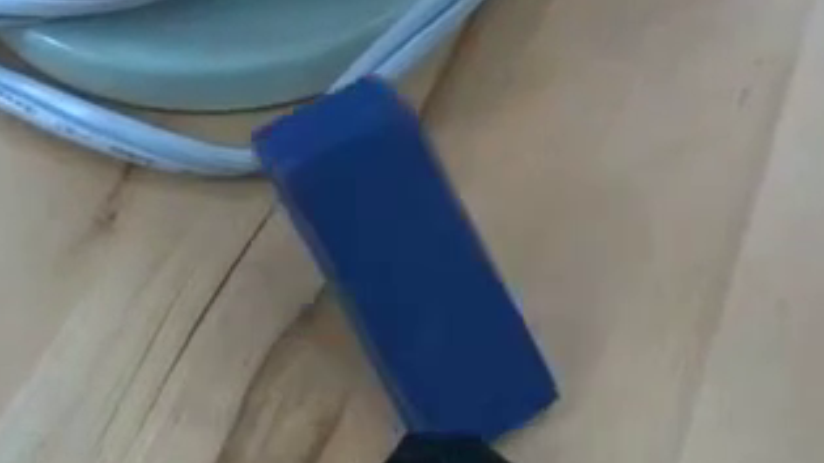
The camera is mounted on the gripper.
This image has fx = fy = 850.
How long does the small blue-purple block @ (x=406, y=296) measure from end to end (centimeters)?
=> 5.1cm
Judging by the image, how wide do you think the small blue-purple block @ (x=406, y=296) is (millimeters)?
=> 20mm
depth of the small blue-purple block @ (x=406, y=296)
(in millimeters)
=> 110mm
